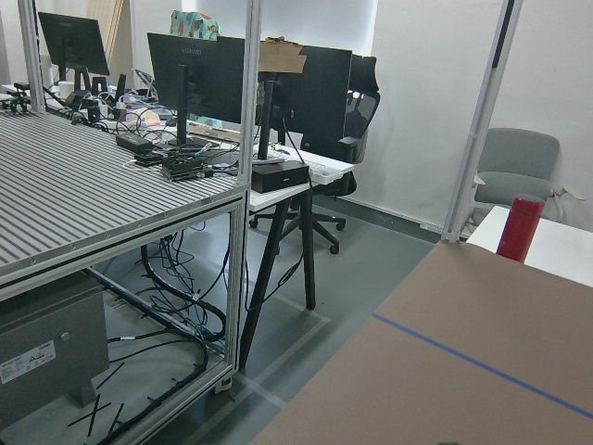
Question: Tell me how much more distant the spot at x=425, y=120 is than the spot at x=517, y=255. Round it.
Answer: The gap is 172 centimetres.

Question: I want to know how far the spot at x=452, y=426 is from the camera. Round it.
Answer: Close to 52 centimetres.

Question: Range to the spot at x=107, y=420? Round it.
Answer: Depth: 132 centimetres.

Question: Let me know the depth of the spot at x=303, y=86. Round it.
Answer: It's 160 centimetres away.

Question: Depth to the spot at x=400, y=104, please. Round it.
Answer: Maybe 276 centimetres.

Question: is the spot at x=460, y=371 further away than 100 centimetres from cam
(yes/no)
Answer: no

